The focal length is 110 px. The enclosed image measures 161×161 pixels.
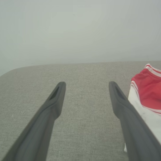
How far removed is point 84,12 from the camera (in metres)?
0.472

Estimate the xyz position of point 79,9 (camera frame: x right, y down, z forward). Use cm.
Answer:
(-0.6, -31.3, 46.9)

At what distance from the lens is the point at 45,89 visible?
0.301 m

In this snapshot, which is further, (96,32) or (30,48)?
(30,48)

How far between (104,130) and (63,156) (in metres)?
0.074

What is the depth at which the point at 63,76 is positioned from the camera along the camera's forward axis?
351 mm

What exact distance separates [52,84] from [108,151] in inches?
8.73

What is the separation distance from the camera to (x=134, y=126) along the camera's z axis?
0.061 metres

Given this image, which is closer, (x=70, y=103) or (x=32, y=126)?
(x=32, y=126)

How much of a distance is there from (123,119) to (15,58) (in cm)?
73.1

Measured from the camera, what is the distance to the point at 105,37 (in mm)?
518

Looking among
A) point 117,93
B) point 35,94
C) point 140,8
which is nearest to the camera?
point 117,93

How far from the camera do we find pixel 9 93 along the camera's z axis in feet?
1.037

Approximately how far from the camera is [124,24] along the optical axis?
47.3 centimetres

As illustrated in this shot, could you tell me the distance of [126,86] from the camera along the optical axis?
0.268 metres

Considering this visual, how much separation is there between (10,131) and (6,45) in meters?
0.566

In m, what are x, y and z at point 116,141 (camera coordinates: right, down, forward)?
(0.057, 0.097, 0.170)
